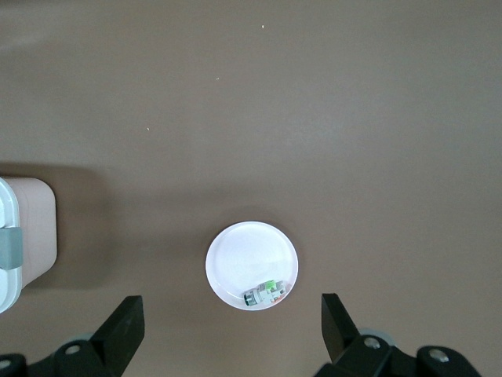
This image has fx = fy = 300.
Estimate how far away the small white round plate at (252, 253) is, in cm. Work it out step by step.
Actual size ~ 18.4 cm
Edges: (205, 266), (297, 266)
Apparent size = 297 - 205 = 92 px
Depth = focal length * actual size / apparent size = 300 * 18.4 / 92 = 60.0 cm
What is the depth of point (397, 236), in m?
0.61
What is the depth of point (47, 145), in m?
0.60
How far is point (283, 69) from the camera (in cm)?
57.6
